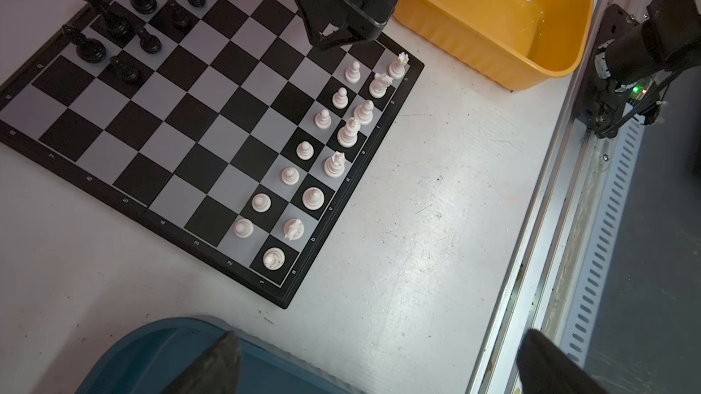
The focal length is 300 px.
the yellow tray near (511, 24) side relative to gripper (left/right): right
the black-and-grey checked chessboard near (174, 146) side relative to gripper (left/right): left
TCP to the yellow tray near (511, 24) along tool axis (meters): 0.39
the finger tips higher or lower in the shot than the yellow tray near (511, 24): lower
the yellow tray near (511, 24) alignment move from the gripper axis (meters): right by 0.19; up by 0.08
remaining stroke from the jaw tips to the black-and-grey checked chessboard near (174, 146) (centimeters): 19
